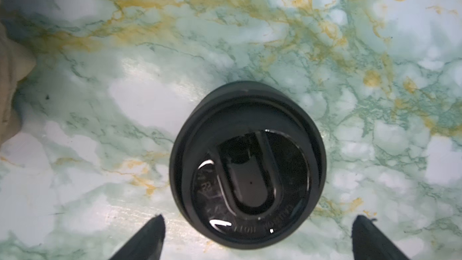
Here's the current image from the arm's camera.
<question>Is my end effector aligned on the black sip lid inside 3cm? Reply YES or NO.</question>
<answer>YES.</answer>
